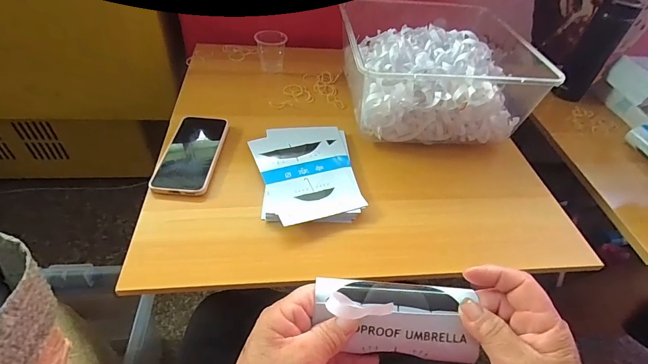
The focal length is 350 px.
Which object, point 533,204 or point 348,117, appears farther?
point 348,117

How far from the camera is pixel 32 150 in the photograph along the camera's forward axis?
113.5cm

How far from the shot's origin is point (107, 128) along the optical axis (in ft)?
3.489

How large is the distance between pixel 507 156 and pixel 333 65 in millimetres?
399

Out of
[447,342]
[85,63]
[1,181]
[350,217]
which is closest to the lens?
[447,342]

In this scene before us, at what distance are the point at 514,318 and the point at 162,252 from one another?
369mm

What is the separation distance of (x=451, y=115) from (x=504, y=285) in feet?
1.154

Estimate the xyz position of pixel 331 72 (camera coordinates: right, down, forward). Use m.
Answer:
(0.015, -0.231, 0.740)

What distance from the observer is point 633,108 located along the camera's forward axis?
735mm

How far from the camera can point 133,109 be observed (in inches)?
35.97

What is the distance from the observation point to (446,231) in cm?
48.7

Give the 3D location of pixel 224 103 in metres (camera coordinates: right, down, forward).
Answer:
(-0.177, -0.139, 0.619)

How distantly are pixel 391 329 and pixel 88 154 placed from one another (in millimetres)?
1230

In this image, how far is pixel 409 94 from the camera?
1.703 feet

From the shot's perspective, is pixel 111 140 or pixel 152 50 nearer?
pixel 152 50

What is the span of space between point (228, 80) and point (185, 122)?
0.157 meters

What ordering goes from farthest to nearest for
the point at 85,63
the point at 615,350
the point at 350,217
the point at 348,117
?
1. the point at 615,350
2. the point at 85,63
3. the point at 348,117
4. the point at 350,217

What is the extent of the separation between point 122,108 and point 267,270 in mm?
717

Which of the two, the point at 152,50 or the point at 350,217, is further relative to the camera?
the point at 152,50

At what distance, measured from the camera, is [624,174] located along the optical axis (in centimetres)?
71.4

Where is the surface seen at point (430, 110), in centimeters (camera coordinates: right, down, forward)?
(16.3, -11.0, 53.5)

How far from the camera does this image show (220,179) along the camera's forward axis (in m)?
0.501

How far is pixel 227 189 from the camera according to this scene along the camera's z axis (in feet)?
1.607
